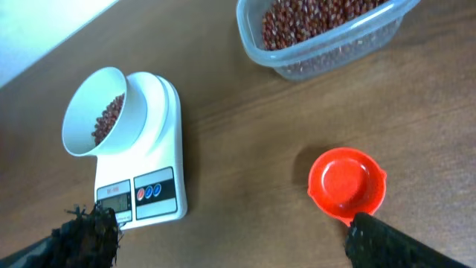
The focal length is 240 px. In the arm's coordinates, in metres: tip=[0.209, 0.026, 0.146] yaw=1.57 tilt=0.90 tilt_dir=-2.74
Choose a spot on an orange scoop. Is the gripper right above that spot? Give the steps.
Orange scoop: pixel (346, 190)
Where the gripper would land: (311, 226)
Gap right in the picture: about 0.035 m
Gap up in the picture: about 0.030 m
Picture right, in the arm's axes = (cos(yaw), sin(yaw)) = (cos(1.57), sin(1.57)) = (0.001, 1.000)
Picture up, in the arm's axes = (-sin(yaw), cos(yaw)) = (-1.000, 0.001)
Move = gap right * picture right + gap up * picture up = 0.035 * (0.001, 1.000) + 0.030 * (-1.000, 0.001) = (-0.030, 0.035) m
New position = tip + move = (0.209, 0.026) + (-0.030, 0.035) = (0.179, 0.061) m
Distance to move = sqrt((-0.030)^2 + 0.035^2) = 0.046 m
Lined up (within 0.02 m)? 0.046 >= 0.02, so no
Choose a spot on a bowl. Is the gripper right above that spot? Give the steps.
Bowl: pixel (106, 84)
Where the gripper would land: (311, 226)
Gap right in the picture: about -0.250 m
Gap up in the picture: about 0.187 m
Picture right, in the arm's axes = (cos(yaw), sin(yaw)) = (cos(1.57), sin(1.57)) = (0.001, 1.000)
Picture up, in the arm's axes = (-sin(yaw), cos(yaw)) = (-1.000, 0.001)
Move = gap right * picture right + gap up * picture up = -0.250 * (0.001, 1.000) + 0.187 * (-1.000, 0.001) = (-0.187, -0.250) m
New position = tip + move = (0.209, 0.026) + (-0.187, -0.250) = (0.022, -0.224) m
Distance to move = sqrt((-0.187)^2 + (-0.250)^2) = 0.312 m
Lined up (within 0.02 m)? 0.312 >= 0.02, so no
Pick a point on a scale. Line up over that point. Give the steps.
Scale: pixel (139, 186)
Where the gripper would land: (311, 226)
Gap right in the picture: about -0.211 m
Gap up in the picture: about 0.049 m
Picture right, in the arm's axes = (cos(yaw), sin(yaw)) = (cos(1.57), sin(1.57)) = (0.001, 1.000)
Picture up, in the arm's axes = (-sin(yaw), cos(yaw)) = (-1.000, 0.001)
Move = gap right * picture right + gap up * picture up = -0.211 * (0.001, 1.000) + 0.049 * (-1.000, 0.001) = (-0.049, -0.211) m
New position = tip + move = (0.209, 0.026) + (-0.049, -0.211) = (0.160, -0.185) m
Distance to move = sqrt((-0.049)^2 + (-0.211)^2) = 0.217 m
Lined up before the move (within 0.02 m)? 0.217 >= 0.02, so no
